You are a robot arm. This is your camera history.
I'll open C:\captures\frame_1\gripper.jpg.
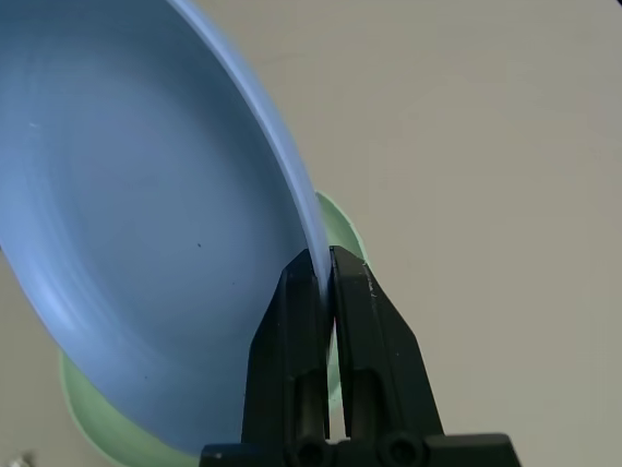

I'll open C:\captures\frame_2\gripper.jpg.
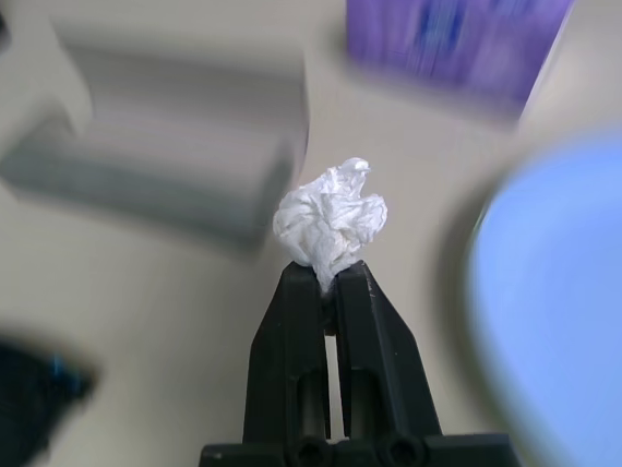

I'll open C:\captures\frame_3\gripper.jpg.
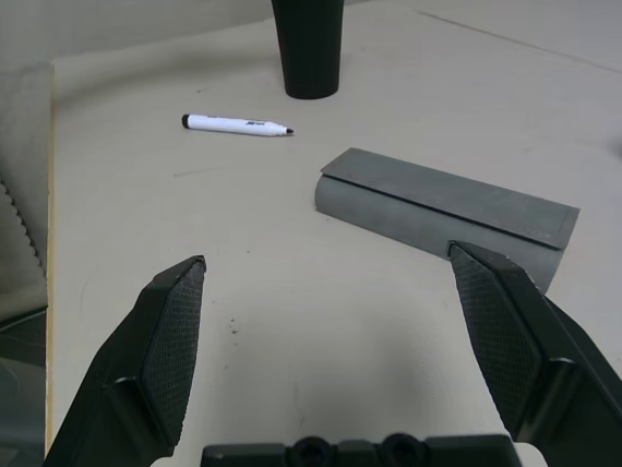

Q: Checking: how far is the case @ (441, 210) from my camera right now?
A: It's roughly 26.1 cm from the lens.
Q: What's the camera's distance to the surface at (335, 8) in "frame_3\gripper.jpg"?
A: It's about 41.6 cm away.
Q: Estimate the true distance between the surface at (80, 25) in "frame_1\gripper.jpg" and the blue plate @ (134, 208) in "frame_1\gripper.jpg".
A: Roughly 6.7 cm.
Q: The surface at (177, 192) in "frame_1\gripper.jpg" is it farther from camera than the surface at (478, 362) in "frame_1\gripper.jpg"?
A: No
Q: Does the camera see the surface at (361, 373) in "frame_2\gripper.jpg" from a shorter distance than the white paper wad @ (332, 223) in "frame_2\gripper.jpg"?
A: Yes
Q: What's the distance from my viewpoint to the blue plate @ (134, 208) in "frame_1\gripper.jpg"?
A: Estimated at 17.0 cm.
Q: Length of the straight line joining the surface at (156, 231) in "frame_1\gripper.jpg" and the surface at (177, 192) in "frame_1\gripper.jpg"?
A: Looks like 2.4 cm.
